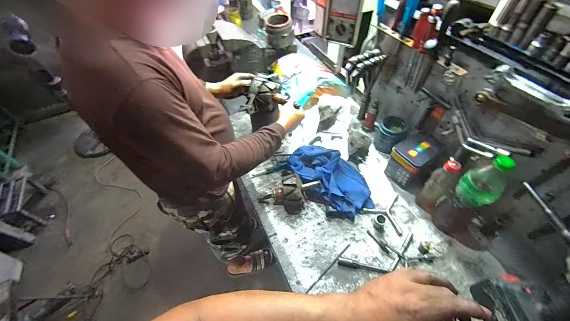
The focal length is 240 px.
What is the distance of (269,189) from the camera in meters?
0.811

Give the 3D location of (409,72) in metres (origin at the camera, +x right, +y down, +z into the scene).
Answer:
(0.374, -0.262, 0.729)

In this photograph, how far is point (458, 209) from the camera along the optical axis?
624 millimetres

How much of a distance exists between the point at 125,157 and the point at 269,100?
46.9 cm

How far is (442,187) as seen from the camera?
687mm

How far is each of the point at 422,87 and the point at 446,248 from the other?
0.459 m

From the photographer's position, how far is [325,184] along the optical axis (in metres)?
0.732

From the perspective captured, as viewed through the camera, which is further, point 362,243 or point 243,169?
point 362,243

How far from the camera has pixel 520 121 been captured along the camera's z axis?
535 millimetres

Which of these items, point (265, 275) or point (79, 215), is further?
point (79, 215)

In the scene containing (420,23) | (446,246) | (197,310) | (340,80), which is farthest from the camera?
(340,80)

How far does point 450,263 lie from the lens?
64.5 cm

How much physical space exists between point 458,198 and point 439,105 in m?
0.265

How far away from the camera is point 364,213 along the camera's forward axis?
2.413 feet

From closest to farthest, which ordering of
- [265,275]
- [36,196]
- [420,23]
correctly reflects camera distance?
[420,23] < [265,275] < [36,196]

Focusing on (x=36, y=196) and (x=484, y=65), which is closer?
(x=484, y=65)

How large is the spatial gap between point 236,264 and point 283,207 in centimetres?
89.6

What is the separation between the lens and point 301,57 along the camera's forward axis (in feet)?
3.642

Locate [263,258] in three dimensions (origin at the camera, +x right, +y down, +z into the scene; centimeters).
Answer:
(-13.1, 59.7, 147.9)

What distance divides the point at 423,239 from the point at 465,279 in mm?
127

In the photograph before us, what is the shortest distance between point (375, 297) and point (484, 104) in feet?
1.772

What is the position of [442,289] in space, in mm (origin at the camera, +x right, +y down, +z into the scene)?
(215, 175, 332)

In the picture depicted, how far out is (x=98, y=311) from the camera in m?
1.366
